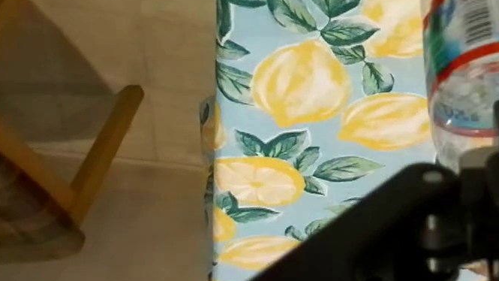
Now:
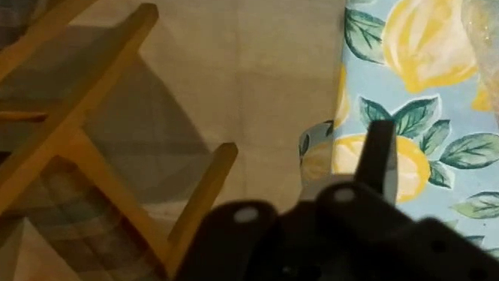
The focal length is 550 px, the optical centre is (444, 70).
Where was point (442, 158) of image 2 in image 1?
[315, 174]
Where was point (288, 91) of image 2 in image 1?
[194, 37]
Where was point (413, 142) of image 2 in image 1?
[288, 162]
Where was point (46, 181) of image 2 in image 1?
out of view
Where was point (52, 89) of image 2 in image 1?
out of view
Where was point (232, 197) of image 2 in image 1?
[141, 136]
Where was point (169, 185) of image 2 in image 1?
[71, 125]
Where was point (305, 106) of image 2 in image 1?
[213, 52]
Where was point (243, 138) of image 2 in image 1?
[149, 81]
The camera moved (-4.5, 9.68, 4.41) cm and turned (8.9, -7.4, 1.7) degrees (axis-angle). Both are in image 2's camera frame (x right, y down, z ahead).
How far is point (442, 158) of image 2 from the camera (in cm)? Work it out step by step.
Same point in image 1: (315, 174)
Lens distortion: small
Without the rotation = (315, 174) rotated by (-8.9, 7.4, -1.7) degrees = (389, 266)
Shift in y = 266 - 158 = 108 px
Pixels from centre = 266 - 70 = 196 px
Depth = (focal length * move down - pixels from centre * move ahead) / shift = (550 * 9.68 - 196 * 4.41) / 108 = (5324 - 864.36) / 108 = 4459.64 / 108 = 41.3 cm
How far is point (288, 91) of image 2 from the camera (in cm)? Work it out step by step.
Same point in image 1: (194, 37)
Lens distortion: small
Without the rotation = (194, 37) rotated by (-8.9, 7.4, -1.7) degrees = (275, 128)
Shift in y = 128 - 91 = 37 px
Pixels from centre = 128 - 70 = 58 px
Depth = (focal length * move down - pixels from centre * move ahead) / shift = (550 * 9.68 - 58 * 4.41) / 37 = (5324 - 255.78) / 37 = 5068.22 / 37 = 137.0 cm
